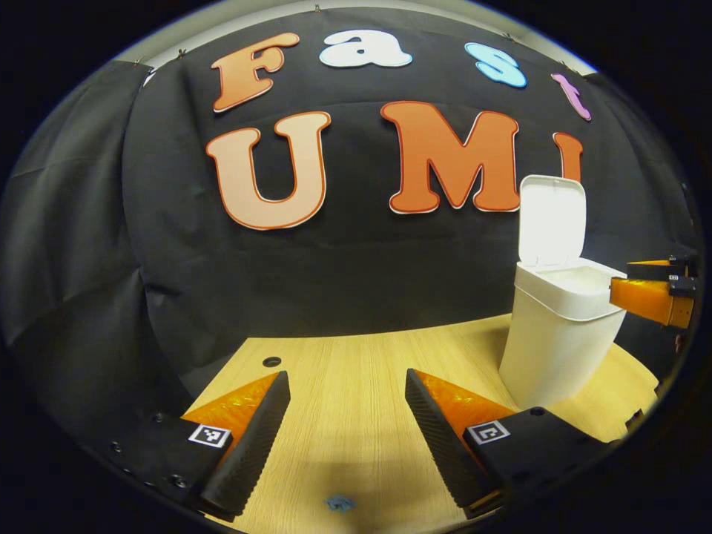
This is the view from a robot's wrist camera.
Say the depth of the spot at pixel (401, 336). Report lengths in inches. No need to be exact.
25in

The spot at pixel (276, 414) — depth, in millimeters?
106mm

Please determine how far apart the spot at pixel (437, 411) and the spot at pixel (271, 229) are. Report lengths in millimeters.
570mm

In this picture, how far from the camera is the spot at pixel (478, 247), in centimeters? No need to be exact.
56cm

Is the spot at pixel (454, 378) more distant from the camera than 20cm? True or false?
true

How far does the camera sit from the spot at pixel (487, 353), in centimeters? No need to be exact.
50cm

